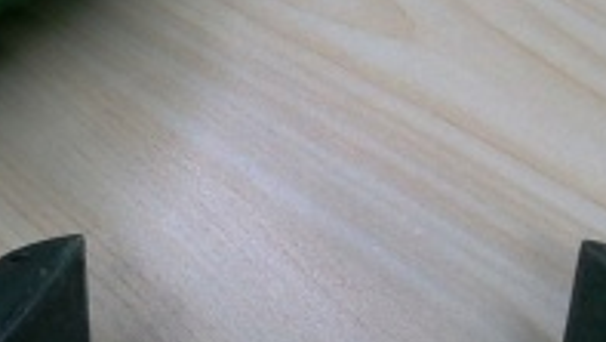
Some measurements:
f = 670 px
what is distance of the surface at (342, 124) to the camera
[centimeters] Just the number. 13.3
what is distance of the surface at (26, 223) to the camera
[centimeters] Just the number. 11.7
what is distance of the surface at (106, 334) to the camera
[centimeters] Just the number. 10.6
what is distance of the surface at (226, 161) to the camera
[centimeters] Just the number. 12.7
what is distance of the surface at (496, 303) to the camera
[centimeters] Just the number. 11.3
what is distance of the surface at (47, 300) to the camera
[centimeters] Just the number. 7.3
